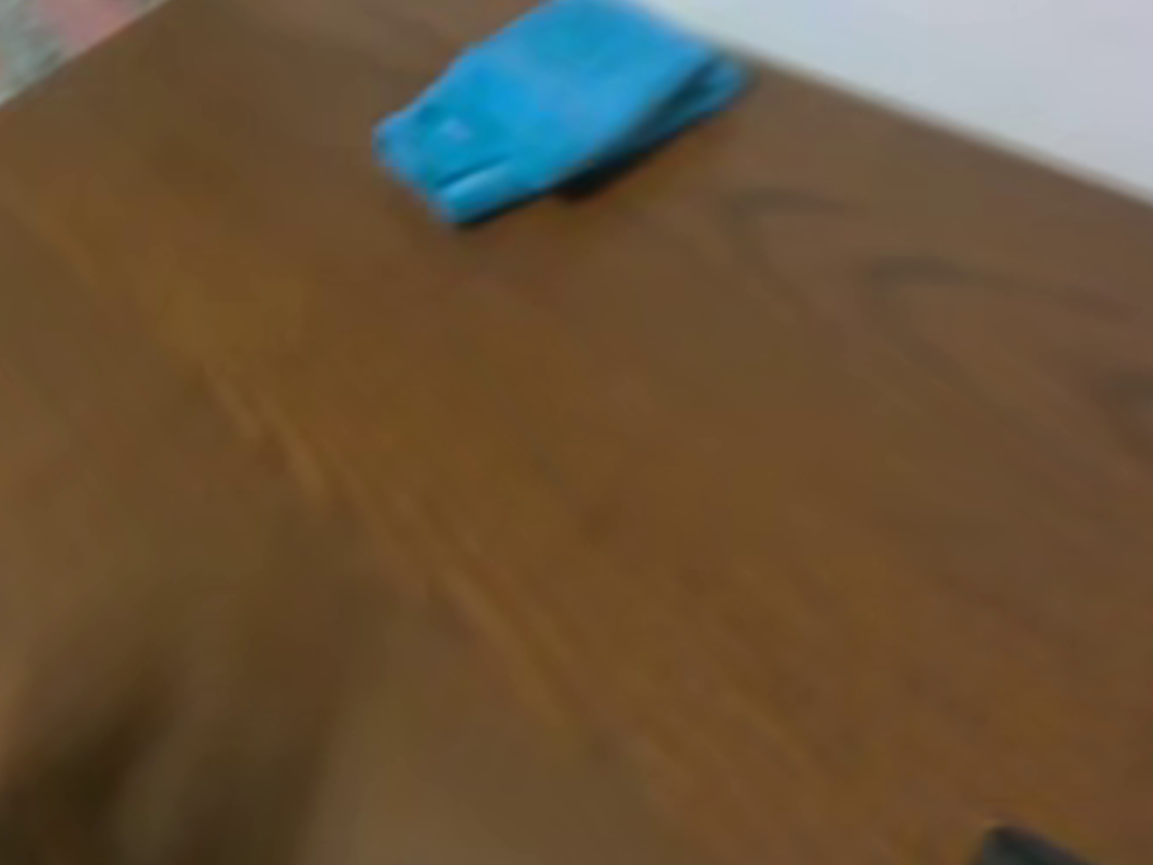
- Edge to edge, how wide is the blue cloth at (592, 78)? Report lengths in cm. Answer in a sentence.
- It's about 16.3 cm across.
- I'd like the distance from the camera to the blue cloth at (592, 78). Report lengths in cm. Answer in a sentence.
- It's about 58.1 cm away.
